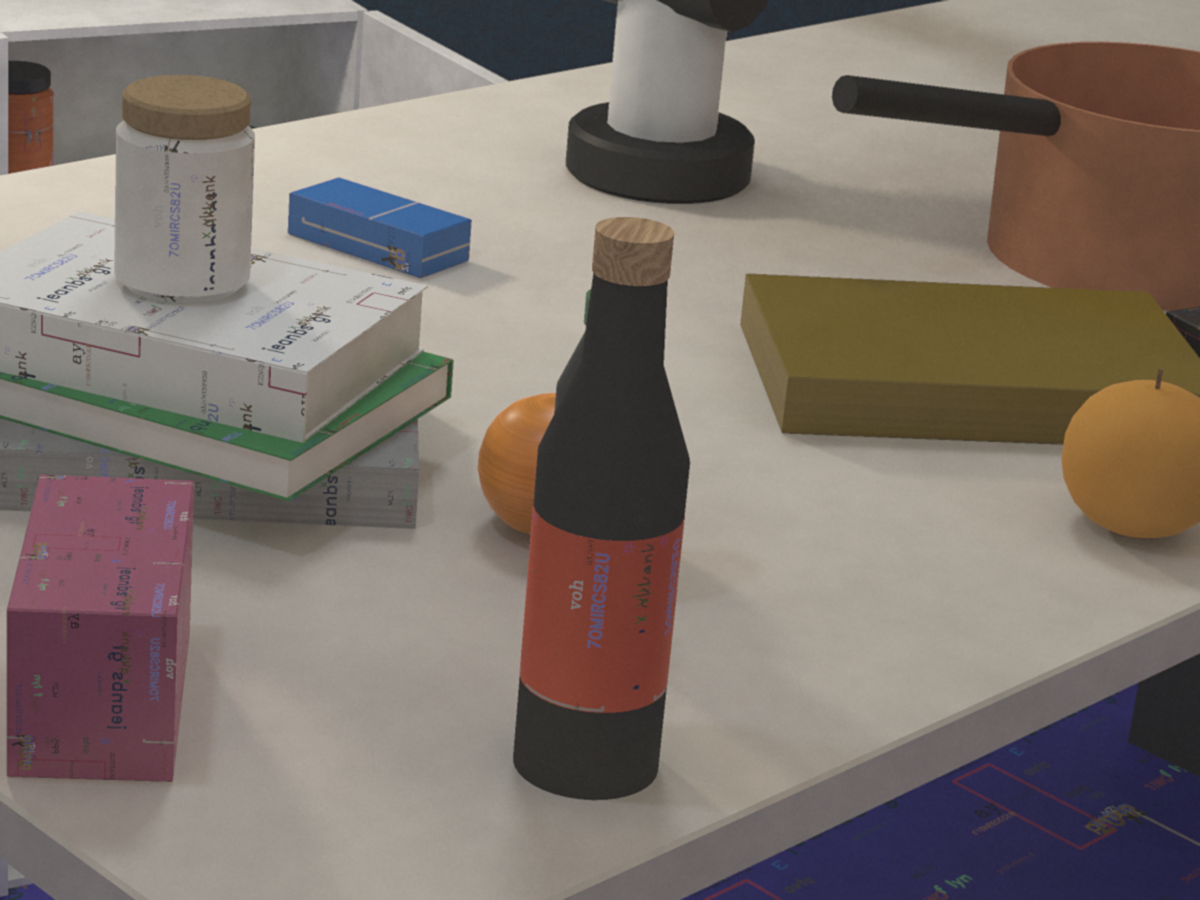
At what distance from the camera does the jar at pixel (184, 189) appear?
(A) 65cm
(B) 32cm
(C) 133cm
C
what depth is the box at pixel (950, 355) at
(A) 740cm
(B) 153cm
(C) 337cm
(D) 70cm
B
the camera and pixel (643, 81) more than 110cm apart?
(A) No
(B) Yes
B
